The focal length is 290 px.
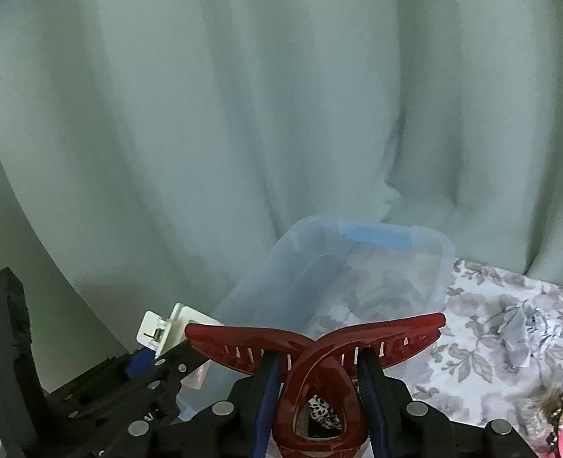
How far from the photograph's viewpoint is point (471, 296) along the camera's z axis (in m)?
0.39

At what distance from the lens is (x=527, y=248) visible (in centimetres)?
34.6

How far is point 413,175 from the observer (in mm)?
437

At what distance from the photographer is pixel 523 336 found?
24.3 centimetres

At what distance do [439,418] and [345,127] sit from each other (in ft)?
1.31

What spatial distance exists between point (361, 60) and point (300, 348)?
1.255 feet

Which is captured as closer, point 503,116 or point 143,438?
point 143,438

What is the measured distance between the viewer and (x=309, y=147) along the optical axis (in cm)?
42.8

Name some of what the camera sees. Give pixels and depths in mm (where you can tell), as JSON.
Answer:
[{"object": "clear container", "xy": [443, 253]}, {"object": "pale green curtain", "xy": [264, 113], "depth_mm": 410}, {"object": "floral sheet", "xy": [520, 352], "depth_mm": 245}, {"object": "red clip", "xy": [316, 346], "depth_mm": 99}]

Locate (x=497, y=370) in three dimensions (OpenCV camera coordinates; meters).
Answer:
(0.288, 0.179, 0.267)

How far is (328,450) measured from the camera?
0.07 metres

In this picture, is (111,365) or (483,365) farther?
(483,365)

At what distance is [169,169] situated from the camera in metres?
0.30

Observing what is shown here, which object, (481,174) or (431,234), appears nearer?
(431,234)

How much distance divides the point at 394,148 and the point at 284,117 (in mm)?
184

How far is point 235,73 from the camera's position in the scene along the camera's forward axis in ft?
1.11

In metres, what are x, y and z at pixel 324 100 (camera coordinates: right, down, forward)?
(0.055, -0.184, 0.374)

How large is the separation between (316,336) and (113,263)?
0.31 meters
